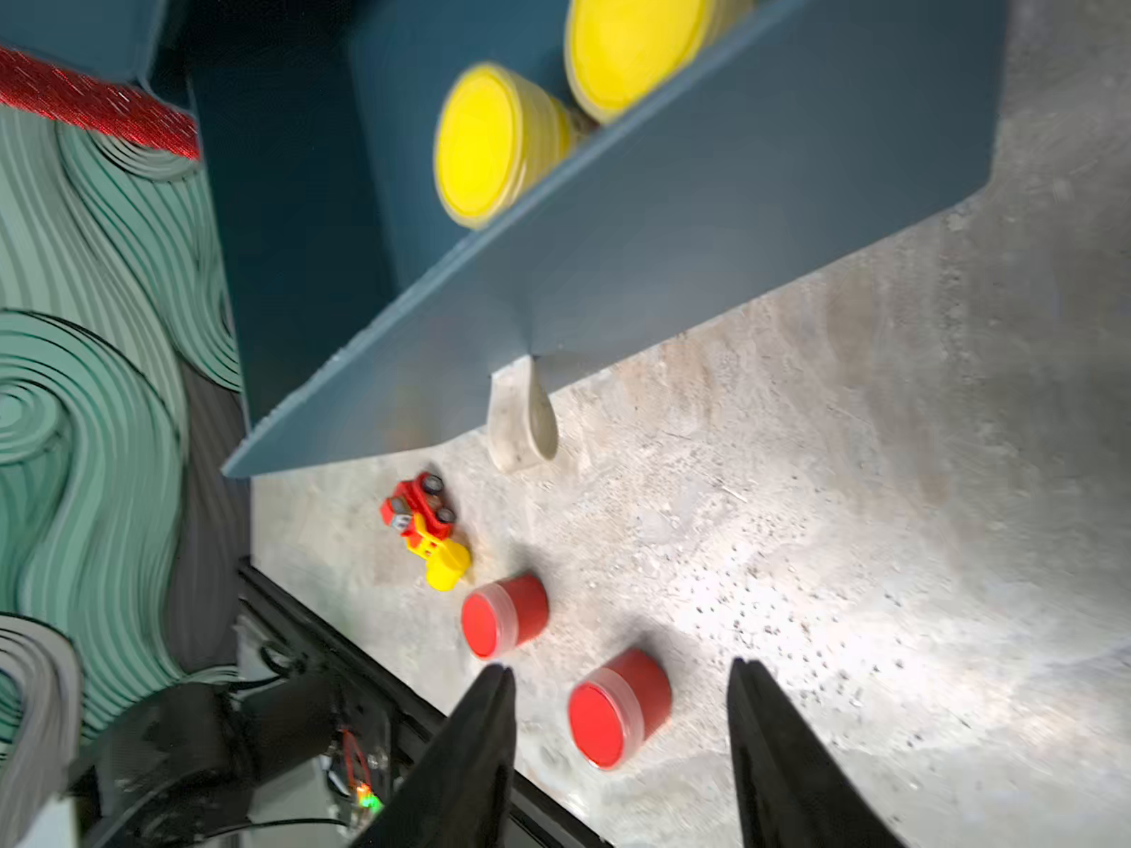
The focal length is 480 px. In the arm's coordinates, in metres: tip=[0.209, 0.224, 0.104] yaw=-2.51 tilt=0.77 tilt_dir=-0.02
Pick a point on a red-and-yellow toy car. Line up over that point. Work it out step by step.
Red-and-yellow toy car: at (413, 510)
Going straight down, the gripper lands at: (775, 562)
Gap right in the image ≈ -0.215 m
Gap up in the image ≈ -0.009 m (as if seen from straight overhead; perspective puts the point's pixel above the landing spot)
Image right, in the arm's axes = (cos(yaw), sin(yaw)) = (cos(-2.51), sin(-2.51)) = (-0.807, -0.590)
Image up, in the arm's axes = (-sin(yaw), cos(yaw)) = (0.590, -0.807)
Move = gap right × image right + gap up × image up = -0.215 × (-0.807, -0.590) + (-0.009) × (0.590, -0.807) = (0.168, 0.134) m
Target = tip + move = (0.209, 0.224) + (0.168, 0.134) = (0.377, 0.358) m
Distance to move = √(0.168² + 0.134²) = 0.215 m
Lined up before the move (within 0.02 m)? 0.215 ≥ 0.02, so no
